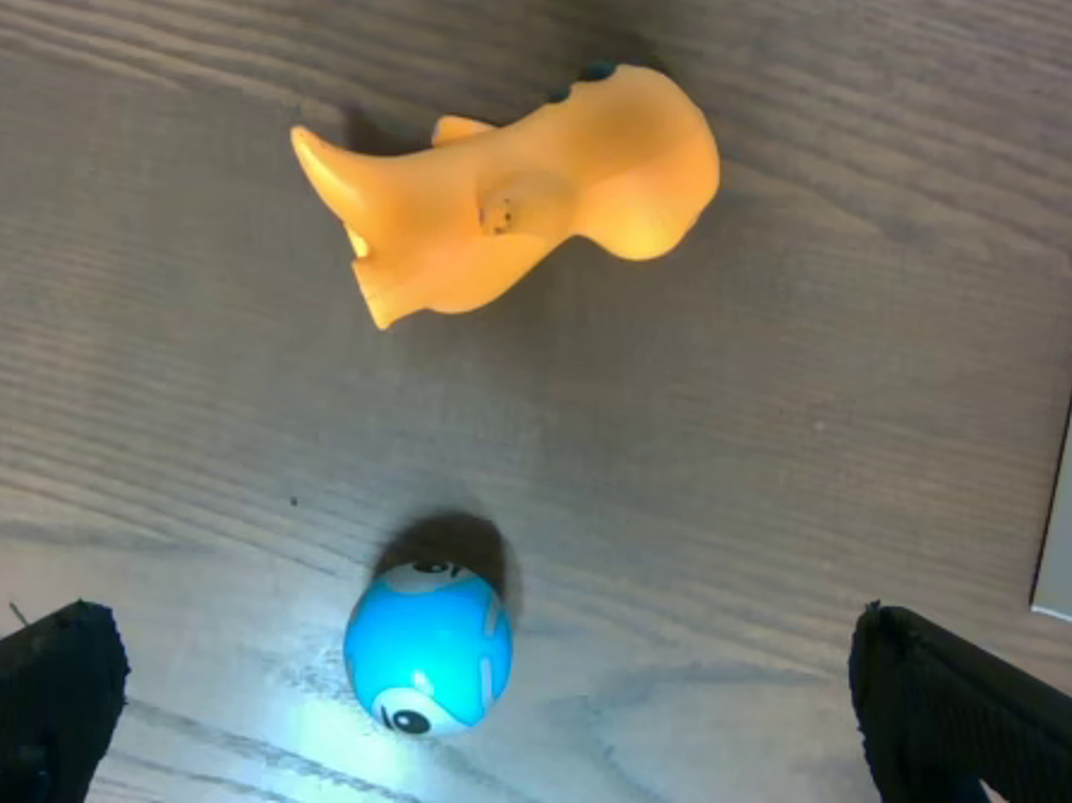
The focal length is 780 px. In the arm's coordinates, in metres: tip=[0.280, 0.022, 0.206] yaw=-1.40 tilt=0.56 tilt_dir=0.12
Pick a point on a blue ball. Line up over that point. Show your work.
Blue ball: at (428, 636)
Where the gripper would land: (456, 511)
Error right in the image ≈ -0.009 m
Error up in the image ≈ -0.036 m
Image right, in the arm's axes = (cos(yaw), sin(yaw)) = (cos(-1.40), sin(-1.40)) = (0.170, -0.985)
Image up, in the arm's axes = (-sin(yaw), cos(yaw)) = (0.985, 0.170)
Move = error right × image right + error up × image up = -0.009 × (0.170, -0.985) + (-0.036) × (0.985, 0.170) = (-0.037, 0.003) m
Target = tip + move = (0.280, 0.022) + (-0.037, 0.003) = (0.243, 0.025) m
Length of the move = √((-0.037)² + 0.003²) = 0.037 m
Already lined up (within 0.02 m)? 0.037 ≥ 0.02, so no
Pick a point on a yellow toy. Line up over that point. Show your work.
Yellow toy: at (598, 168)
Where the gripper would land: (456, 511)
Error right in the image ≈ 0.045 m
Error up in the image ≈ 0.119 m
Image right, in the arm's axes = (cos(yaw), sin(yaw)) = (cos(-1.40), sin(-1.40)) = (0.170, -0.985)
Image up, in the arm's axes = (-sin(yaw), cos(yaw)) = (0.985, 0.170)
Move = error right × image right + error up × image up = 0.045 × (0.170, -0.985) + 0.119 × (0.985, 0.170) = (0.125, -0.024) m
Target = tip + move = (0.280, 0.022) + (0.125, -0.024) = (0.405, -0.002) m
Length of the move = √(0.125² + (-0.024)²) = 0.127 m
Already lined up (within 0.02 m)? 0.127 ≥ 0.02, so no
